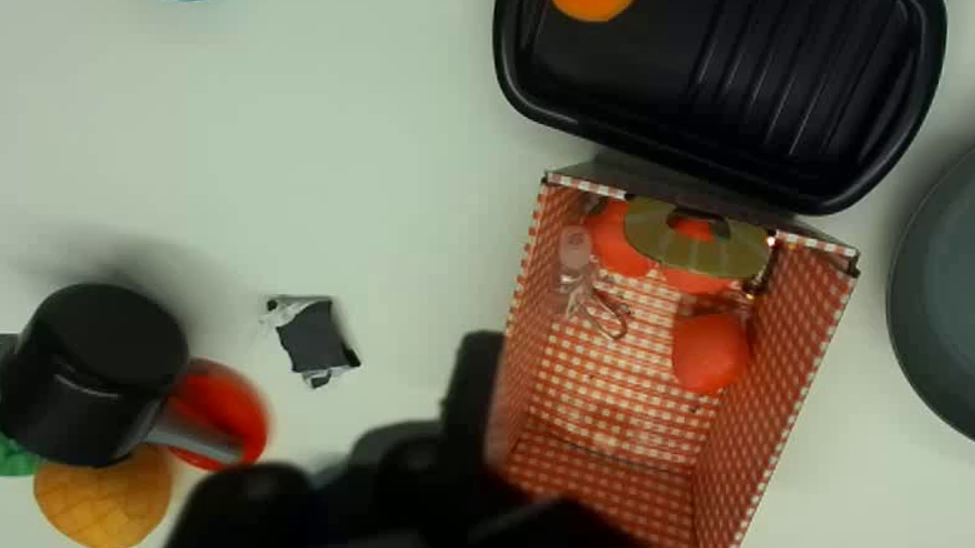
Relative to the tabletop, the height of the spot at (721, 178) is 19 mm.
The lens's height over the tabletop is 564 mm.
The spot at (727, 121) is 0 mm above the tabletop.
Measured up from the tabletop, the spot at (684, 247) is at 121 mm.
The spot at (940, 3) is 24 mm above the tabletop.
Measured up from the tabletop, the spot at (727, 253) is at 118 mm.
